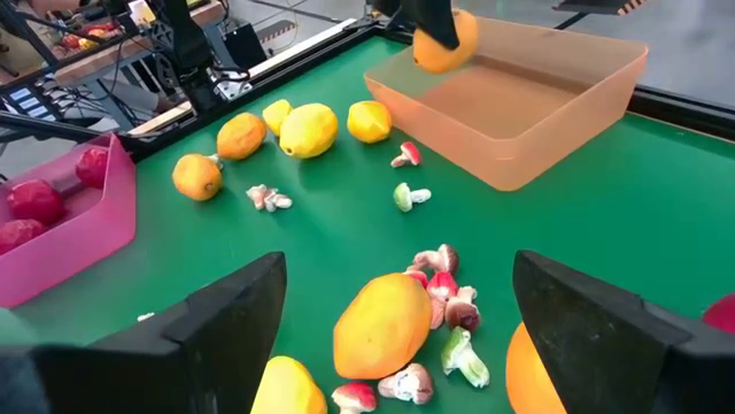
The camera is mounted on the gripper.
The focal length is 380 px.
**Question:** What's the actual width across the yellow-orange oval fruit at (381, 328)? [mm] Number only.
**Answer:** 52

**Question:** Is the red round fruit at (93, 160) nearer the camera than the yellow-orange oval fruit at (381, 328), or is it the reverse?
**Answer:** yellow-orange oval fruit

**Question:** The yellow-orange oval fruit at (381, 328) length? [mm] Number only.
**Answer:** 77

